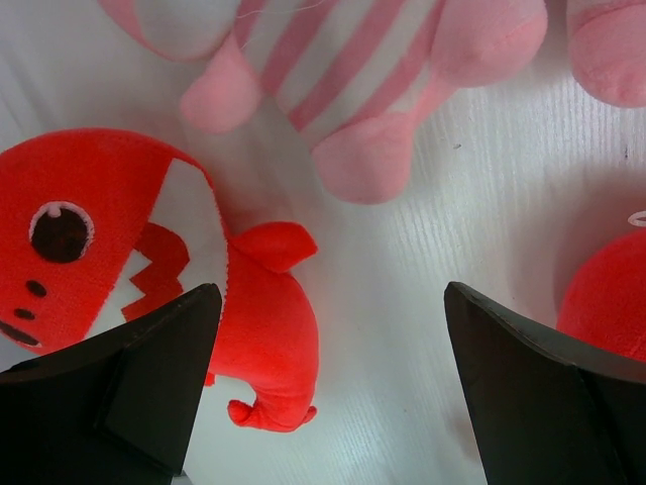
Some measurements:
### Can you estimate how far the pink striped plush at (333, 61) is from the red shark at (111, 233)?
Roughly 106 millimetres.

### Please report the distance between the lens and point (483, 16).
It's roughly 119 millimetres from the lens.

### Which has the larger distance to the camera, the red shark at (111, 233) or point (195, 379)?
That would be the red shark at (111, 233).

### Distance of point (46, 52) relative to point (195, 379)?
approx 199 millimetres

### Looking at this photo, what's the depth of the pink striped plush at (333, 61)?
I'd say 140 millimetres.

